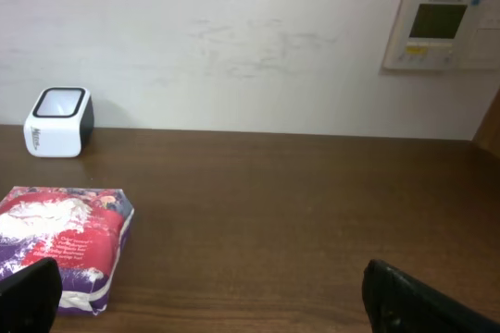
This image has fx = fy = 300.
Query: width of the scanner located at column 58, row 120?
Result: 0.113 m
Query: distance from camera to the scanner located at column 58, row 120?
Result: 0.486 m
